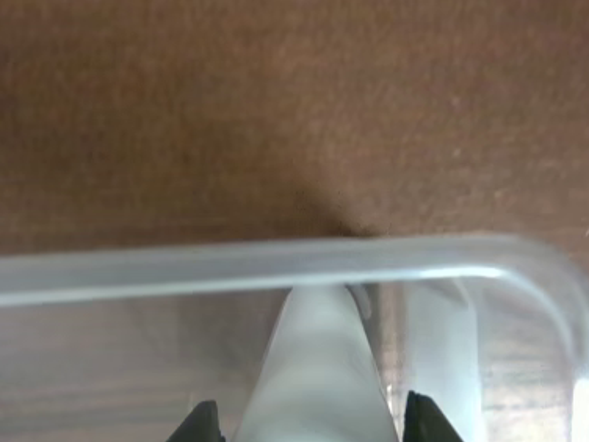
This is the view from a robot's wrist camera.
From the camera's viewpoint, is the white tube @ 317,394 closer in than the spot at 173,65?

yep

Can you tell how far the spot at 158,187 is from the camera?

Somewhere near 17.4 cm.

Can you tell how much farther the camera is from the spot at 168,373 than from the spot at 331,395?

Approximately 9.2 cm.

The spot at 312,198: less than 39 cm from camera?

yep

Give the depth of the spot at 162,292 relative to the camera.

The camera is 17.7 cm from the spot at 162,292.

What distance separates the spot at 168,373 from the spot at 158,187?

Somewhere around 6.6 cm.

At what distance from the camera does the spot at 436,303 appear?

The depth is 18.5 cm.

